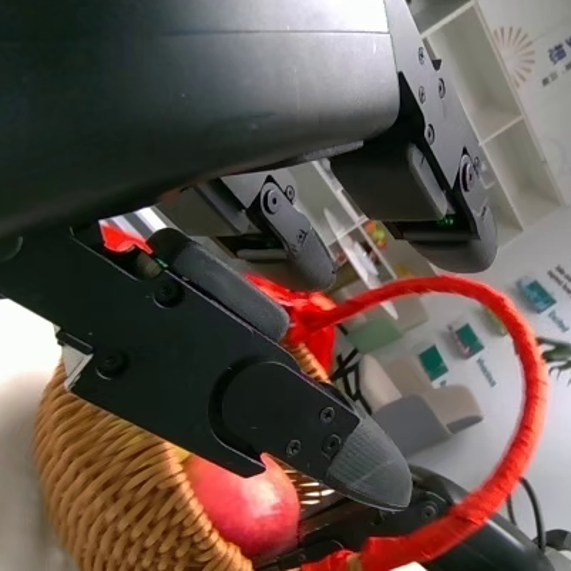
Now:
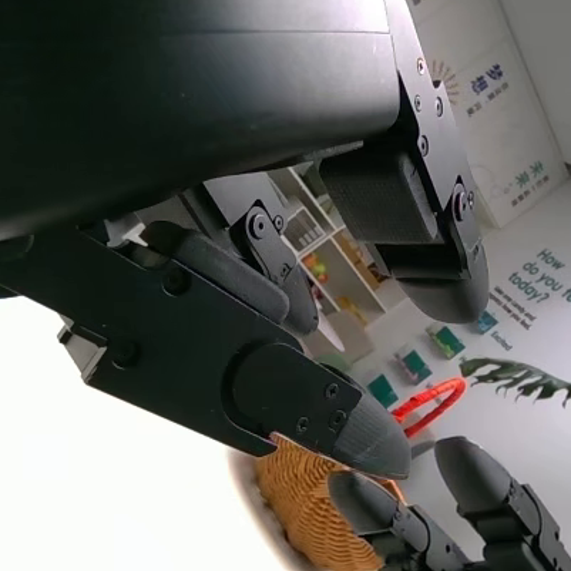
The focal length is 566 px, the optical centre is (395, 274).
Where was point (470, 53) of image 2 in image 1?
[550, 19]
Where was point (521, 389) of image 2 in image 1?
out of view
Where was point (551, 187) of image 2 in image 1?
out of view
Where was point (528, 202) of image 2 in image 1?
out of view
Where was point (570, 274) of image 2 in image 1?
out of view
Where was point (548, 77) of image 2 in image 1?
out of view
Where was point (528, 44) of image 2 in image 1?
out of view
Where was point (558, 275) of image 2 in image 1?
out of view
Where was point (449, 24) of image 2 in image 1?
out of view
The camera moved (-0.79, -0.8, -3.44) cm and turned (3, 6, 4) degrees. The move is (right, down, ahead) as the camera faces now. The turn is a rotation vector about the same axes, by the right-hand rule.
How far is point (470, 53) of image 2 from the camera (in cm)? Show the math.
Match in image 1: (550, 19)
Lens distortion: small
Without the rotation = (550, 19) rotated by (-3, -6, -4) degrees = (469, 51)
Parallax in y = 51 − 53 = -2 px, too small to triangulate
Depth ≈ 372.4 cm
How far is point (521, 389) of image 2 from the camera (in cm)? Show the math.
Match in image 1: out of view, so can't triangulate
Depth ≈ 219.1 cm
